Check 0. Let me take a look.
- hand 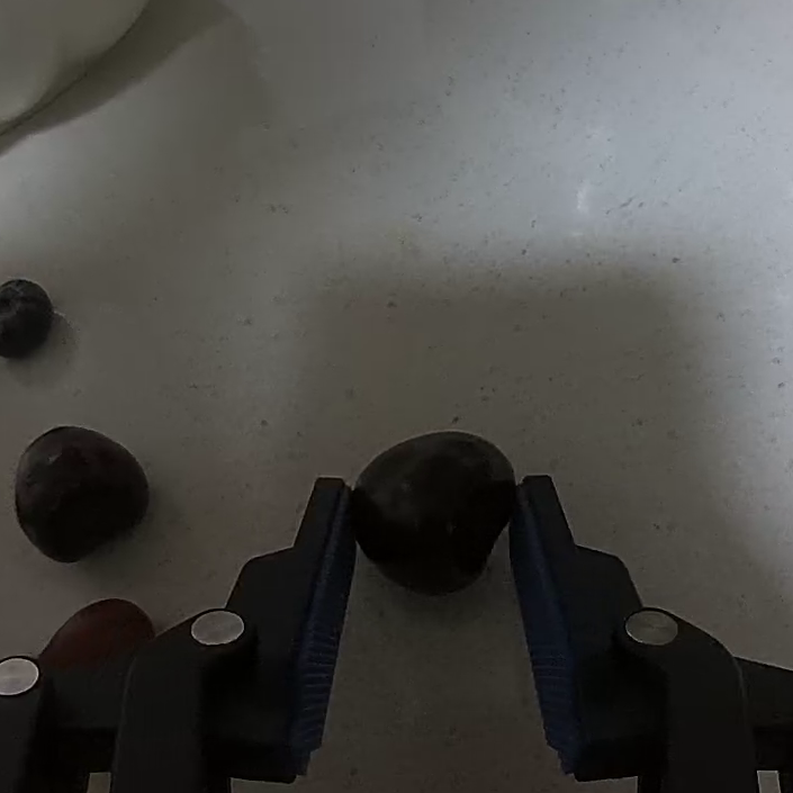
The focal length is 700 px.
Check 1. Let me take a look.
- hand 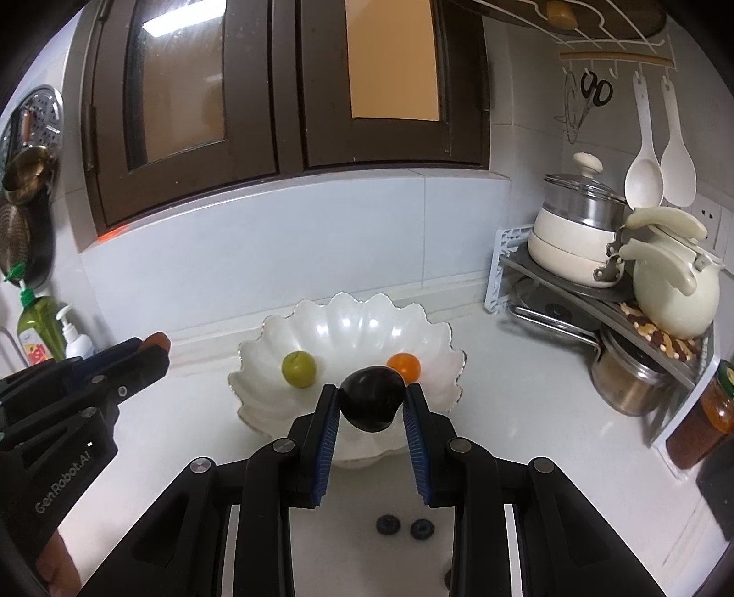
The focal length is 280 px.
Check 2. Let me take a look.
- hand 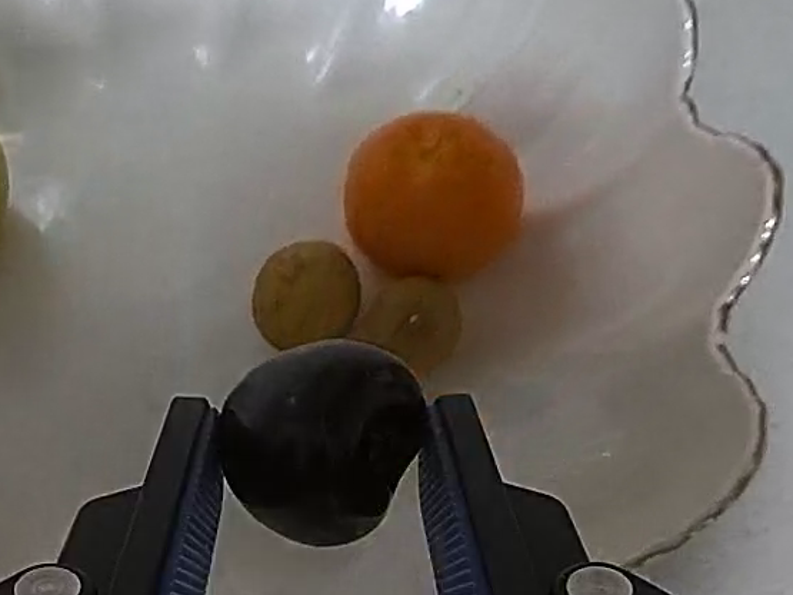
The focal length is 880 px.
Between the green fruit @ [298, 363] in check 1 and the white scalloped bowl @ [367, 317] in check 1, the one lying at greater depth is the white scalloped bowl.
